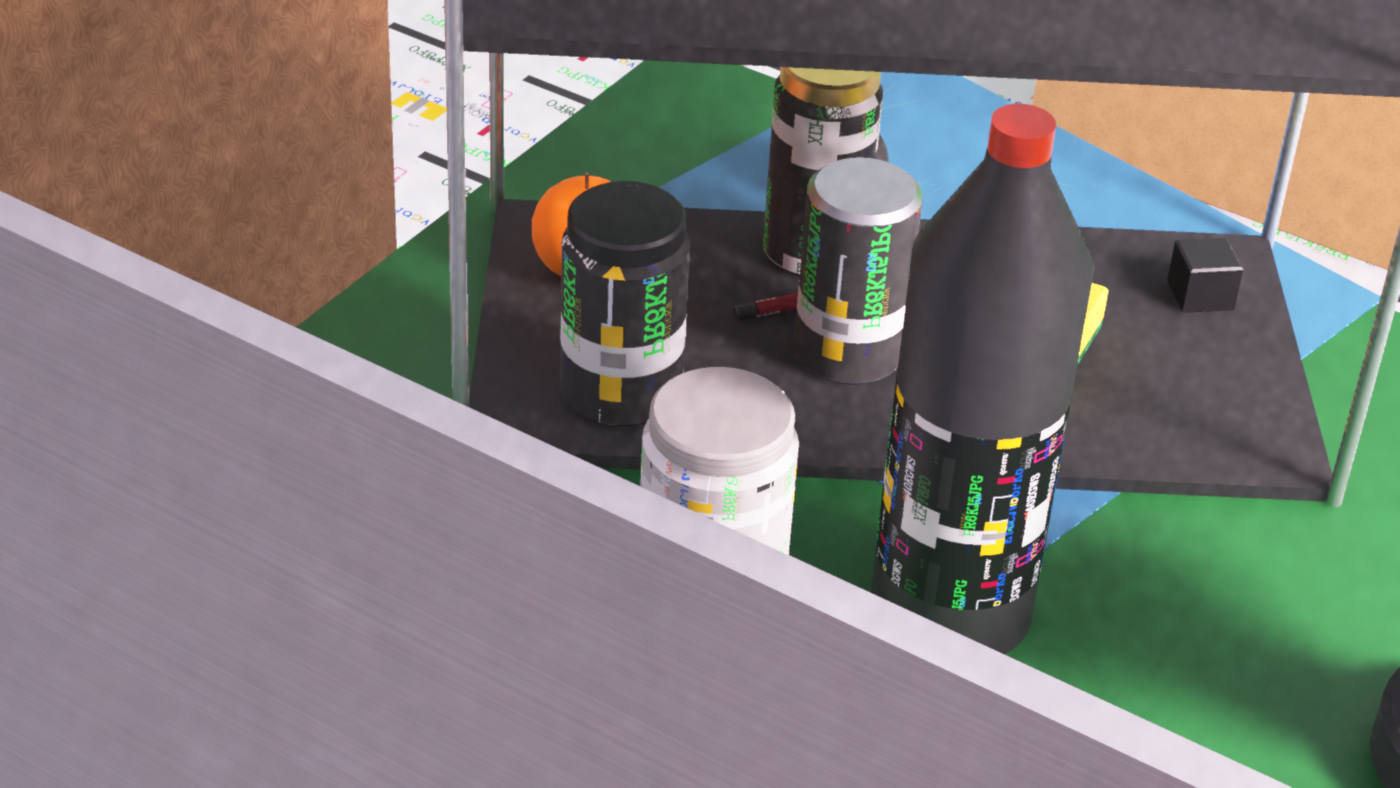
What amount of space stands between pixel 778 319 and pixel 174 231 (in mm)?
532

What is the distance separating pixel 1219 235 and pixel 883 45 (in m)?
0.439

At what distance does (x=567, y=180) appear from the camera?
153.6 cm

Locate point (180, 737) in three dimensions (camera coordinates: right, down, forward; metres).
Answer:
(-0.269, 0.178, 1.300)

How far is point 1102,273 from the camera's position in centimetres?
158.5

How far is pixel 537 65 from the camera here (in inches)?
126.09

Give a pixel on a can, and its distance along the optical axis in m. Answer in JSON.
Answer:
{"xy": [855, 269], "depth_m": 1.428}

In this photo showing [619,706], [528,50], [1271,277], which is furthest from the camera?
[1271,277]

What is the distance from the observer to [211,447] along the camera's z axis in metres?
1.146

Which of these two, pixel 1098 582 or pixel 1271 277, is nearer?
pixel 1098 582

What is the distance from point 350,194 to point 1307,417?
85.1 centimetres

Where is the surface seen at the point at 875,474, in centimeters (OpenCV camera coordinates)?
(10.0, 4.6, 143.1)

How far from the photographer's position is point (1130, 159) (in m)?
3.052

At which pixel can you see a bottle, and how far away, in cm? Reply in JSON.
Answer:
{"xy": [984, 391], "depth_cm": 120.8}

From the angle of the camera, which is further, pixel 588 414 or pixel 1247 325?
pixel 1247 325

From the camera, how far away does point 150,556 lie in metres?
1.224

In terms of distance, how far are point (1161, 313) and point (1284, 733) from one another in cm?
34.3

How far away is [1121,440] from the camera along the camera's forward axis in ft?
4.782

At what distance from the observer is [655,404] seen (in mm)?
1264
